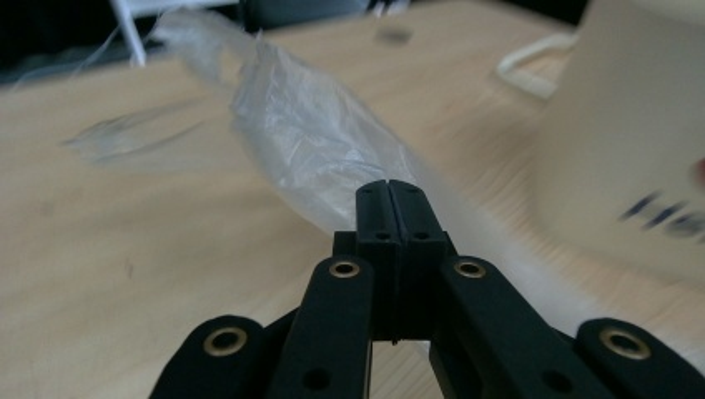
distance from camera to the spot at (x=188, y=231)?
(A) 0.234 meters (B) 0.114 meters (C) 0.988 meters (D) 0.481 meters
(A)

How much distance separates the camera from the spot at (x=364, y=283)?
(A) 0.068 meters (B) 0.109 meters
(A)

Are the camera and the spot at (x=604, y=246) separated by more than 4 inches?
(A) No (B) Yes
(B)

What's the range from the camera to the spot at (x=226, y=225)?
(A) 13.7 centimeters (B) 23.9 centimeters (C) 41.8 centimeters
(B)

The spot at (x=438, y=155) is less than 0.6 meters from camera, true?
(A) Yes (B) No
(A)

